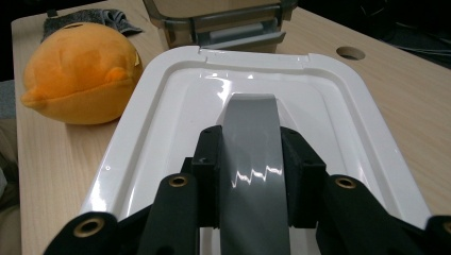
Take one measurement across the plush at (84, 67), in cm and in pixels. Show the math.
Actual size ≈ 13.1 cm
Edges: (59, 120), (105, 25)
Size in the image = sqrt((105 - 59)^2 + (120 - 25)^2) = 106 px
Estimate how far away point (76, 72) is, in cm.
24.0
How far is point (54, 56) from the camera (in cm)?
24.5
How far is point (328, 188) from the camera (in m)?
0.067
